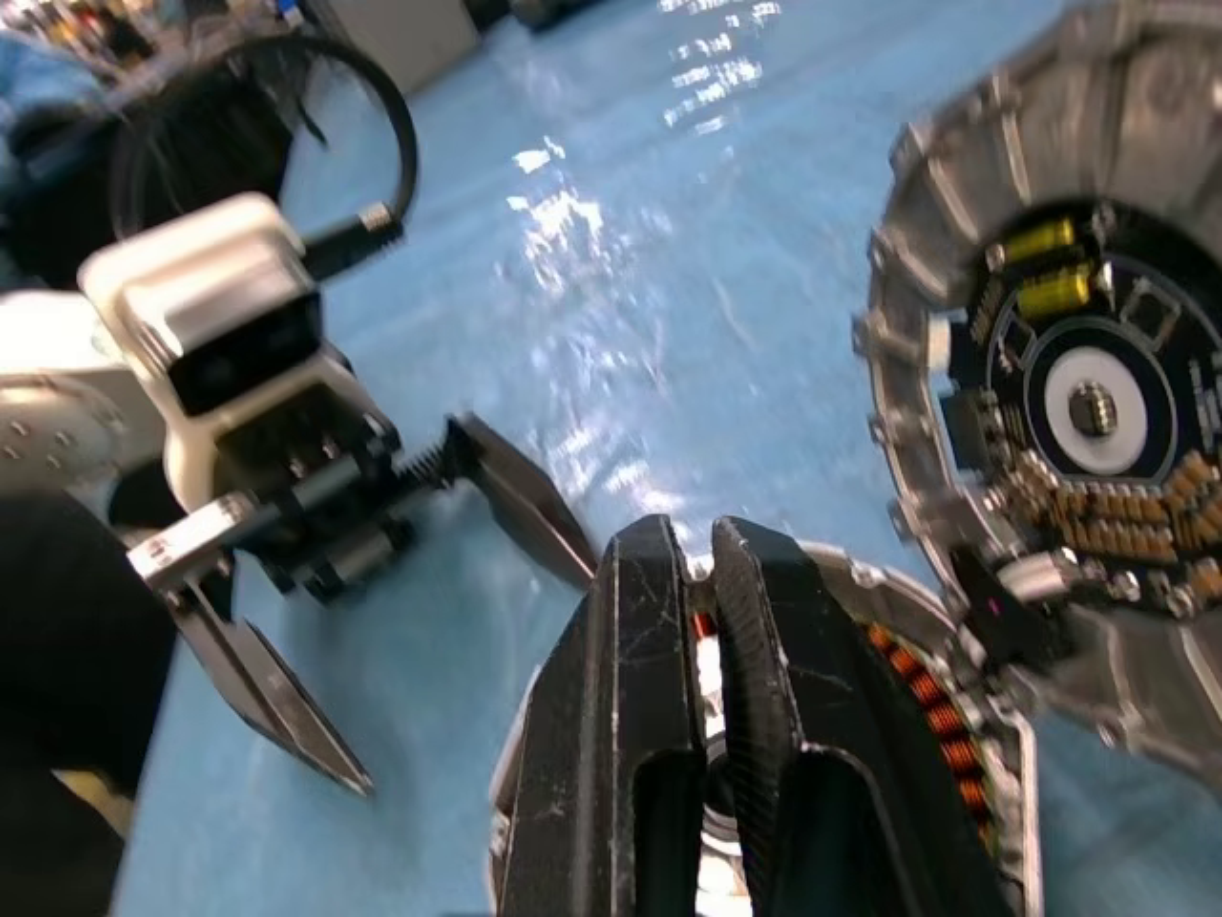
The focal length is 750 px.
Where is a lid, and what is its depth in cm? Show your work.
Position in the image: (1037, 335)
Endpoints: (1037, 39), (1037, 702)
Size in the image = 702 - 39 = 663 px
Real size ≈ 9.2 cm
Distance = focal length × real size / size in the image = 750 × 9.2 / 663 = 10.4 cm
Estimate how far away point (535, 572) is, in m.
0.225
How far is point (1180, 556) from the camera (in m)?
0.090
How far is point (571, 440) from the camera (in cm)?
25.9
